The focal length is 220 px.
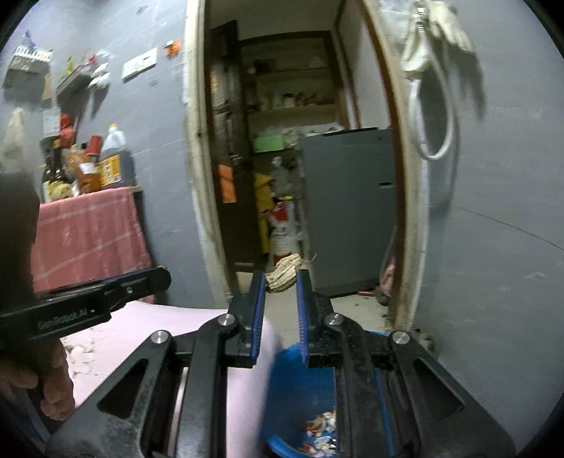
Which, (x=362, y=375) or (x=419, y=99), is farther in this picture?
(x=419, y=99)

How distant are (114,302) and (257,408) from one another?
179 mm

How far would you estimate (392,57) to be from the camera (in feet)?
1.660

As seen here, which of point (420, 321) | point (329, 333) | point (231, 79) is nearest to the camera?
point (329, 333)

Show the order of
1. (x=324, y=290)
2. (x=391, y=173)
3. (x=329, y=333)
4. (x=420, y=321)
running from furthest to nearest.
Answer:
(x=324, y=290) > (x=391, y=173) > (x=420, y=321) > (x=329, y=333)

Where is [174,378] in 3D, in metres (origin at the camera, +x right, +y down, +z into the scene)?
(-0.039, 0.055, 0.059)

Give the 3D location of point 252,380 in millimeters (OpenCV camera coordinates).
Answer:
(-33, 172, 203)

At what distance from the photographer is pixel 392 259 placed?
1.042 metres

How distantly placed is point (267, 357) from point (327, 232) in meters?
0.829

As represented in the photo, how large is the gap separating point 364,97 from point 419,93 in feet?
3.125

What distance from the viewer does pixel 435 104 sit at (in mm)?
500

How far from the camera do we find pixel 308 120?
1766mm

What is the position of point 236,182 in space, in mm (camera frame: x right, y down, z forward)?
(-315, -321, 1459)

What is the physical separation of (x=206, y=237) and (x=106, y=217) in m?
0.343

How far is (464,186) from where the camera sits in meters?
0.483

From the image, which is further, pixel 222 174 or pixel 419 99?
pixel 222 174

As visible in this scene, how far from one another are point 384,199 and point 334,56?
148.8cm

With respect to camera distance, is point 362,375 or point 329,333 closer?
point 362,375

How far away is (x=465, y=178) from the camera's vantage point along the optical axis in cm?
47.7

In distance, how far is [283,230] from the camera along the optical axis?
1613 millimetres

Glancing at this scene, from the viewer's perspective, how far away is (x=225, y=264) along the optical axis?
0.780 m

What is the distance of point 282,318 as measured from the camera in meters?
1.072

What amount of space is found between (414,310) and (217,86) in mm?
1771
